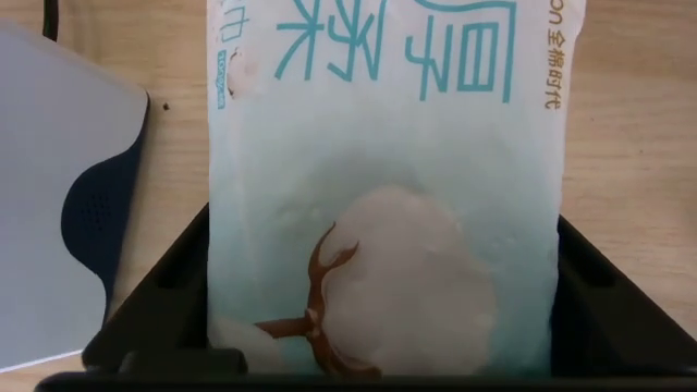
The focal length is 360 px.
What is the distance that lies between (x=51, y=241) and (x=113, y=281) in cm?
3.6

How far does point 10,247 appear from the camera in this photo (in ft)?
0.36

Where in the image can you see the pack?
[392, 218]

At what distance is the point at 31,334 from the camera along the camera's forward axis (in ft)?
0.39

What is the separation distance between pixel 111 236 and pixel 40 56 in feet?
0.23

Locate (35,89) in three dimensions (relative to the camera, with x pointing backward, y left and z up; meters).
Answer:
(-0.111, 0.098, 0.033)

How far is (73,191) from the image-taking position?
0.421 feet

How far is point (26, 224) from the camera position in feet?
0.37

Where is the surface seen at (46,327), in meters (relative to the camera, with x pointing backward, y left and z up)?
(-0.123, 0.106, -0.047)

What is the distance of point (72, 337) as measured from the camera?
0.13m

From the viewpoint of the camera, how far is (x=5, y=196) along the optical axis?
4.18 inches

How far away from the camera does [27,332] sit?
0.12 m

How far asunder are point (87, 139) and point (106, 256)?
48mm

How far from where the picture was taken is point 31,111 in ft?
0.36
